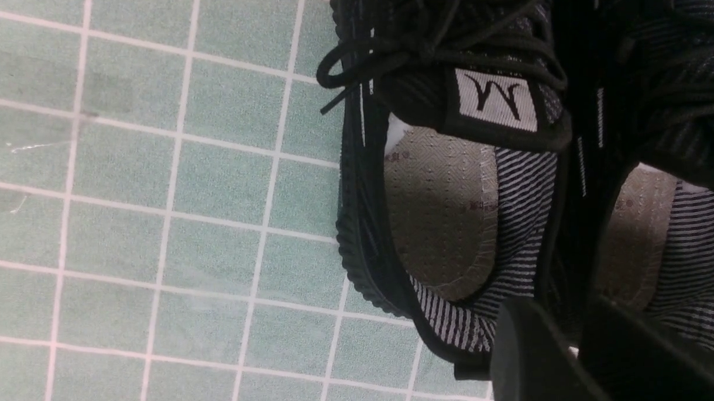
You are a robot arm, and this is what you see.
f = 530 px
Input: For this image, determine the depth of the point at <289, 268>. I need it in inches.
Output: Approximately 11.2 inches.
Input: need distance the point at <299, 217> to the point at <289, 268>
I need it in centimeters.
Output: Approximately 2.8 centimeters.
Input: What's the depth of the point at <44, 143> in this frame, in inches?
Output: Approximately 10.3 inches.
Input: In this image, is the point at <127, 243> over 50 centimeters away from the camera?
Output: No.
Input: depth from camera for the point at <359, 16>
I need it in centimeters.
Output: Approximately 21.2 centimeters.
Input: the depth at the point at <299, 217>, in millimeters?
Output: Approximately 281 millimeters.
